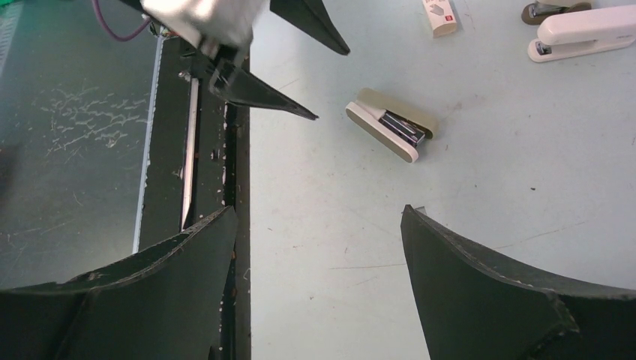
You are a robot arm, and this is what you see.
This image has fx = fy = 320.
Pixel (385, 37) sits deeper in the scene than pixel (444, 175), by 77 millimetres.
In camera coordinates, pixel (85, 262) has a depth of 424 millimetres.
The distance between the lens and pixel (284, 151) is 417 millimetres.
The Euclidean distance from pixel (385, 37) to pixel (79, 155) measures 485 millimetres.
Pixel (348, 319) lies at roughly 336 millimetres from the camera.
